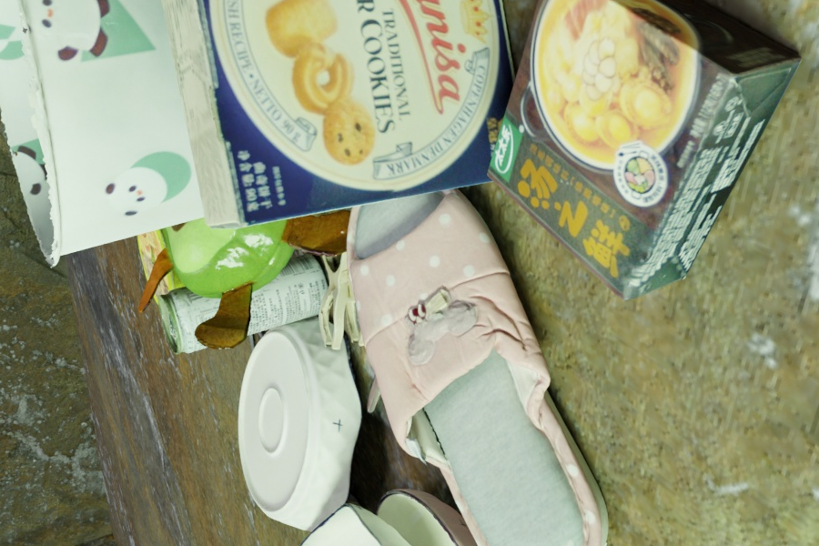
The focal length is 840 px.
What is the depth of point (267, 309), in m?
0.725
